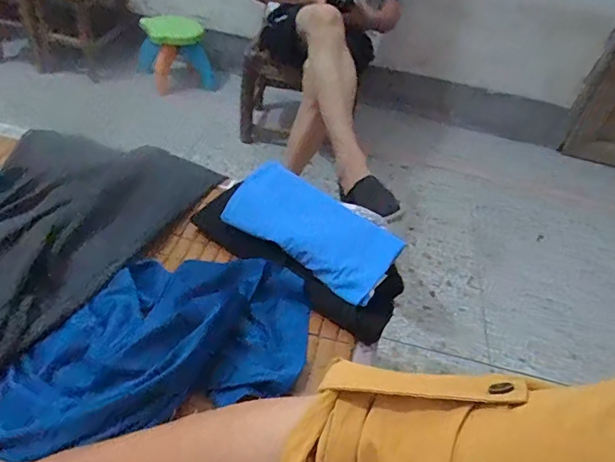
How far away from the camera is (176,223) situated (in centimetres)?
71.9

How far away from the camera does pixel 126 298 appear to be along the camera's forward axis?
0.58 m

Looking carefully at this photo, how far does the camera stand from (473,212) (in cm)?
155.8

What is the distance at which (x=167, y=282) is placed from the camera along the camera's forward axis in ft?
1.99

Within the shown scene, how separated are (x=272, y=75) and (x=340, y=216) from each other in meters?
1.20

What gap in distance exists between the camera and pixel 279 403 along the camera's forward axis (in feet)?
1.01

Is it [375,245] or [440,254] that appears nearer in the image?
[375,245]

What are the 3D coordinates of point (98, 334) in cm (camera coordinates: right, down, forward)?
(-23.2, 11.5, 53.5)

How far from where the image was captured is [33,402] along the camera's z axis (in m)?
0.46

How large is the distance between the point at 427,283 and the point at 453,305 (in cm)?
9.4

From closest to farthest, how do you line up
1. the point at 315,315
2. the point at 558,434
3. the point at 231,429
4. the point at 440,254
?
the point at 558,434, the point at 231,429, the point at 315,315, the point at 440,254

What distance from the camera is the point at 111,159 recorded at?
2.406 feet

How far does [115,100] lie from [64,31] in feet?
1.02

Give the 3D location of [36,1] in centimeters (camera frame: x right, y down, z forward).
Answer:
(-104.6, -88.4, 186.5)

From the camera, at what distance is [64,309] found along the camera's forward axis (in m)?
0.55

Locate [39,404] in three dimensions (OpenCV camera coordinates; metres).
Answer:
(-0.252, 0.163, 0.456)

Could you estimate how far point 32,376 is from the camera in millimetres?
480

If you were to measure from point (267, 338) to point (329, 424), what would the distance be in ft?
1.03

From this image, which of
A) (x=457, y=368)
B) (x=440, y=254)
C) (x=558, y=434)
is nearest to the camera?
(x=558, y=434)

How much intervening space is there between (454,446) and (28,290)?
494 mm

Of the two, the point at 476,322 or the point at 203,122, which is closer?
the point at 476,322

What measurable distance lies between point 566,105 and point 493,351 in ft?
4.42

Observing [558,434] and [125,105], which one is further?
[125,105]
